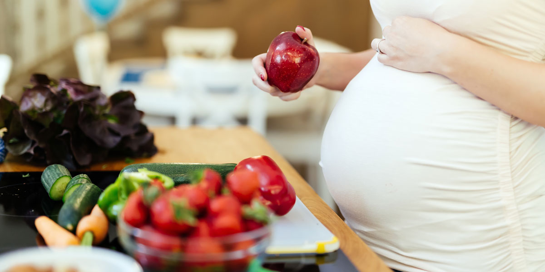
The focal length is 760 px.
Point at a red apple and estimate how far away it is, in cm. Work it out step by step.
Pixel: (290, 62)
Opposite edges: (289, 92), (291, 31)
Size in pixels = sqrt((291 - 289)^2 + (92 - 31)^2) = 61 px
True size ≈ 9.5 cm
Depth = focal length * true size / size in pixels = 760 * 9.5 / 61 = 118.4 cm
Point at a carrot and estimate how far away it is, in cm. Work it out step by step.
Pixel: (54, 233)
Opposite edges: (34, 221), (76, 245)
Size in pixels = sqrt((76 - 34)^2 + (245 - 221)^2) = 48 px
True size ≈ 5.8 cm
Depth = focal length * true size / size in pixels = 760 * 5.8 / 48 = 91.8 cm
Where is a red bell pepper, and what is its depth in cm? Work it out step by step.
Pixel: (270, 184)
Opposite edges: (252, 157), (289, 210)
Size in pixels = sqrt((289 - 252)^2 + (210 - 157)^2) = 65 px
True size ≈ 8.4 cm
Depth = focal length * true size / size in pixels = 760 * 8.4 / 65 = 98.2 cm
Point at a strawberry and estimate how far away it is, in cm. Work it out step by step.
Pixel: (172, 215)
Opposite edges: (151, 207), (196, 222)
Size in pixels = sqrt((196 - 151)^2 + (222 - 207)^2) = 47 px
True size ≈ 4.8 cm
Depth = focal length * true size / size in pixels = 760 * 4.8 / 47 = 77.6 cm
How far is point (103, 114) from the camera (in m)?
1.372
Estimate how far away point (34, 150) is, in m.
1.295
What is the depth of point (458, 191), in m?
1.053
